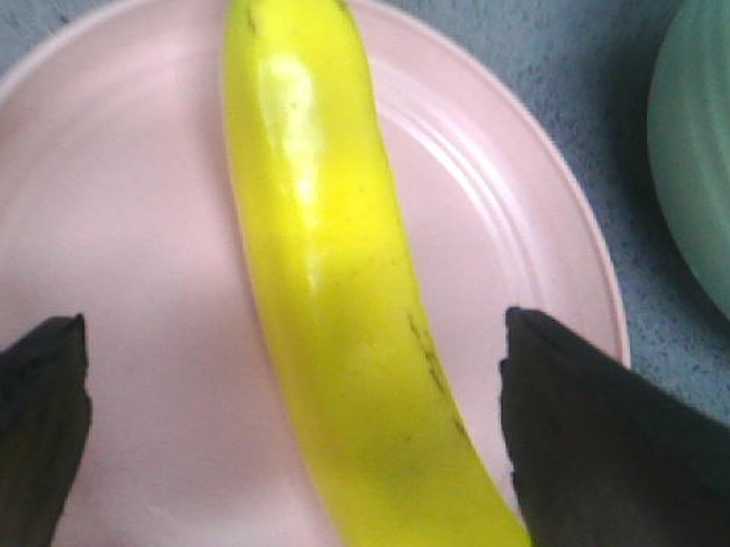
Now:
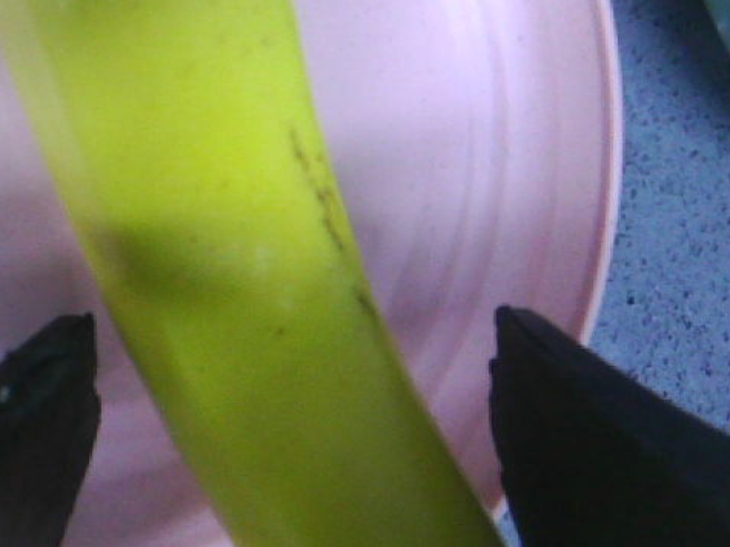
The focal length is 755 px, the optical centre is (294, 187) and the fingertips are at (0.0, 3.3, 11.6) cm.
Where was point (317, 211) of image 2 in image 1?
[425, 364]
